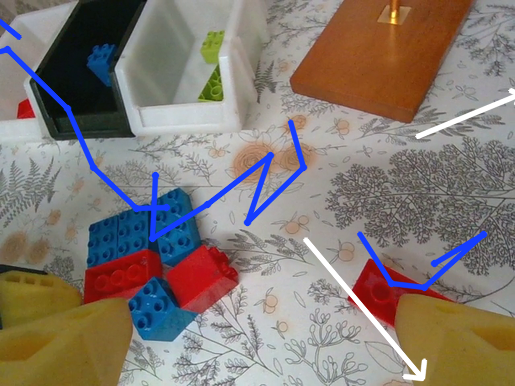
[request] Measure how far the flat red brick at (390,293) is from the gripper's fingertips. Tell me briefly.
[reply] Straight-line range from the fingertips to the flat red brick at (390,293): 13.3 centimetres.
